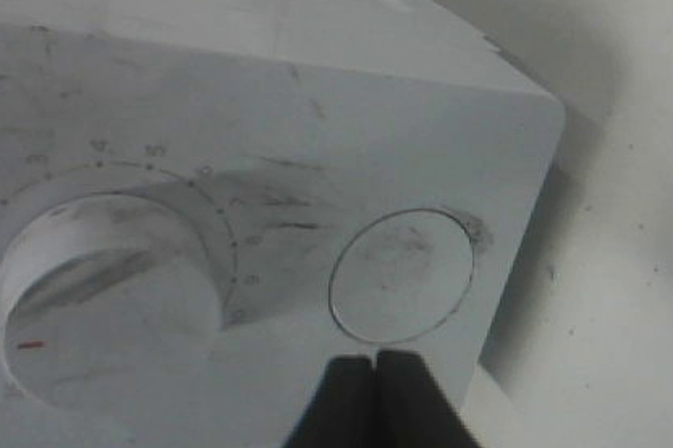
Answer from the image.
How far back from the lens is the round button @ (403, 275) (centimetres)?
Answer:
18.1 cm
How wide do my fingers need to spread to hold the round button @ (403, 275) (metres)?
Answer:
0.035 m
